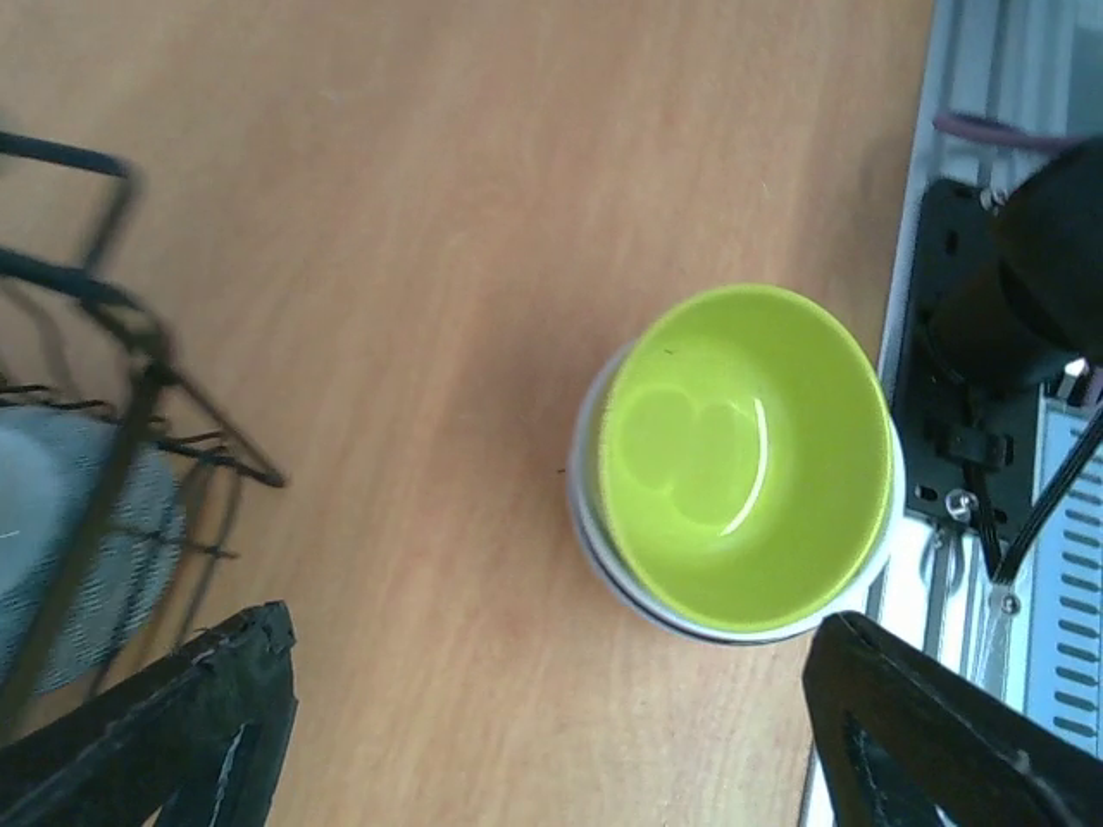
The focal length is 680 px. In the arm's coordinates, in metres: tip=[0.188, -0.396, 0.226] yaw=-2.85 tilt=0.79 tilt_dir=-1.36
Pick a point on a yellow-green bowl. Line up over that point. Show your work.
Yellow-green bowl: at (745, 452)
Going straight down, the gripper lands at: (513, 644)
Gap right in the picture: about 0.086 m
Gap up in the picture: about 0.072 m
Picture right, in the arm's axes = (cos(yaw), sin(yaw)) = (cos(-2.85), sin(-2.85)) = (-0.958, -0.287)
Picture up, in the arm's axes = (-sin(yaw), cos(yaw)) = (0.287, -0.958)
Move = gap right * picture right + gap up * picture up = 0.086 * (-0.958, -0.287) + 0.072 * (0.287, -0.958) = (-0.062, -0.094) m
Target = tip + move = (0.188, -0.396) + (-0.062, -0.094) = (0.126, -0.490) m
Distance to move = sqrt((-0.062)^2 + (-0.094)^2) = 0.113 m
Lined up before moving (within 0.02 m)? 0.113 >= 0.02, so no
